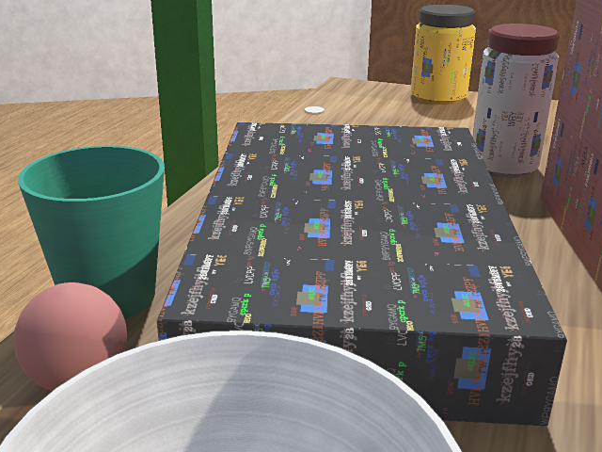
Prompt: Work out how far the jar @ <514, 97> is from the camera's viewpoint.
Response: About 0.594 metres.

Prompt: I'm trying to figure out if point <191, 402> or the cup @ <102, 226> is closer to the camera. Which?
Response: Point <191, 402>.

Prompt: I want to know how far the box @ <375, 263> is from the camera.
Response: About 0.389 metres.

